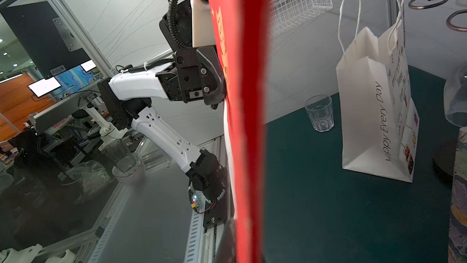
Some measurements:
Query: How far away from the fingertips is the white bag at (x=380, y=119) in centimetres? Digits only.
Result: 43.7
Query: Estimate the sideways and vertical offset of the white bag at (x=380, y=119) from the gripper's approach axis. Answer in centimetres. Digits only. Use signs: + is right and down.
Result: [29.1, 10.4]
